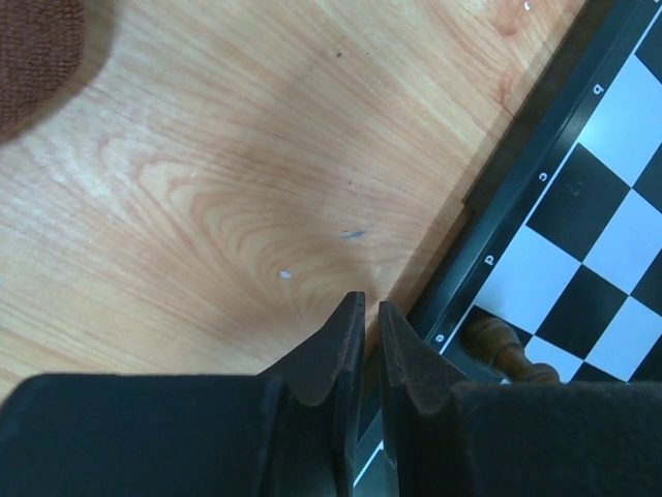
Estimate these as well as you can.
The depth of point [234, 56] is 12.4cm.
Point [632, 48] has a depth from the camera of 13.2cm.
From where the picture was taken, point [578, 122] is about 13.6cm away.
The distance between the lens and point [137, 75] is 12.1cm.
Measured in 3D, the distance from point [578, 122] to point [382, 305] is 8.6cm.
The estimated distance from point [632, 48] to point [206, 70] is 12.9cm.
A string stretched from point [137, 75] to point [158, 30] would measure 1.3cm.
